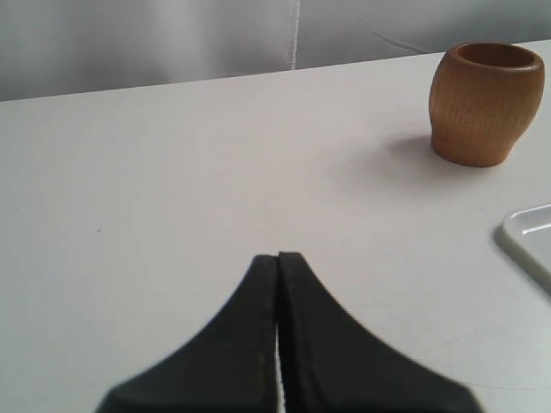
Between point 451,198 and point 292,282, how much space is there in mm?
334

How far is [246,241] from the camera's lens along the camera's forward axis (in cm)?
38.5

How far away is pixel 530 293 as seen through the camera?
0.309m

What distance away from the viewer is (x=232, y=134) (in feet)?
1.705

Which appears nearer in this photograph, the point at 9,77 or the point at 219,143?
the point at 219,143

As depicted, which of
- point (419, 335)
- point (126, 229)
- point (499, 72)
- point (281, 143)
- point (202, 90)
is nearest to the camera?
point (419, 335)

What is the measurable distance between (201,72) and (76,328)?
0.439 meters

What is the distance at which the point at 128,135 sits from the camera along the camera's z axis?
53.9 centimetres

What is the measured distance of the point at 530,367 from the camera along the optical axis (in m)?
0.268

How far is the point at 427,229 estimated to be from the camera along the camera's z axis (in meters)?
0.368

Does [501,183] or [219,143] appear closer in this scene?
[501,183]

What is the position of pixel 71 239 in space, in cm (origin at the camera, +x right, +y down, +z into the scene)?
(-19.6, 3.2, 42.2)

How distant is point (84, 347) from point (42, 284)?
87 millimetres

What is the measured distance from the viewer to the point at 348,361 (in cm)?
6.7

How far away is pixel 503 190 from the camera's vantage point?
0.394 meters

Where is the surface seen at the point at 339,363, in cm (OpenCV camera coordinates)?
(0.9, 2.3, 6.6)

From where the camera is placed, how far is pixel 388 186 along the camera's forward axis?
41.8cm

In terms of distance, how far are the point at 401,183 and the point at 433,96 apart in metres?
0.089

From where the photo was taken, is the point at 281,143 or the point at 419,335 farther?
the point at 281,143

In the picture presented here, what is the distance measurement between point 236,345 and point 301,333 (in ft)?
0.039

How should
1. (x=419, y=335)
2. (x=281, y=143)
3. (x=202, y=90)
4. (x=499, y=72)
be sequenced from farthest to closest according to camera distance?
(x=202, y=90) → (x=281, y=143) → (x=499, y=72) → (x=419, y=335)

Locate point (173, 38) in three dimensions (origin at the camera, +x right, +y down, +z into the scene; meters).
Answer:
(-0.149, -0.245, 0.629)

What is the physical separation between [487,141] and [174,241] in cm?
29.8
